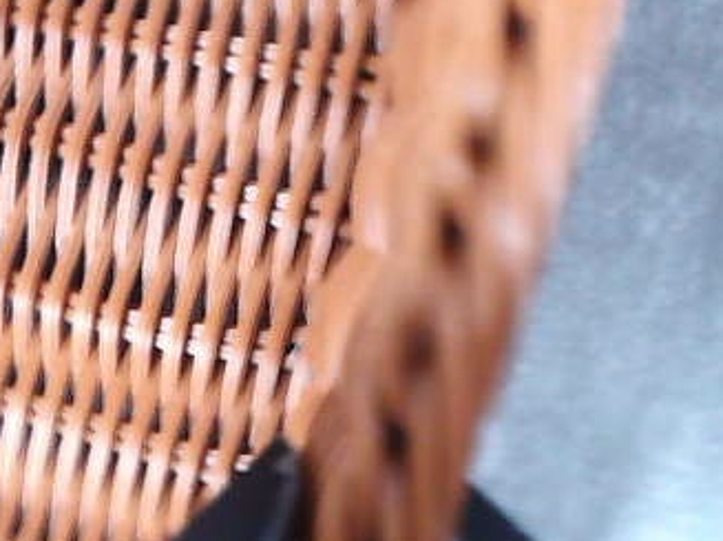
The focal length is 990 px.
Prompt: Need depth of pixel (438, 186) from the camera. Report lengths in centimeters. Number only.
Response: 9.2

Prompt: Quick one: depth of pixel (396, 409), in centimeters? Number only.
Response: 9.4

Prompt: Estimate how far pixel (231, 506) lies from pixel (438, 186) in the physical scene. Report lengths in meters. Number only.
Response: 0.041

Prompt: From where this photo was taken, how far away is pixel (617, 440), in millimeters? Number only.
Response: 152

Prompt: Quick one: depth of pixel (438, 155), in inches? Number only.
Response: 3.6

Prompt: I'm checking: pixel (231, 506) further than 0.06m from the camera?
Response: Yes.

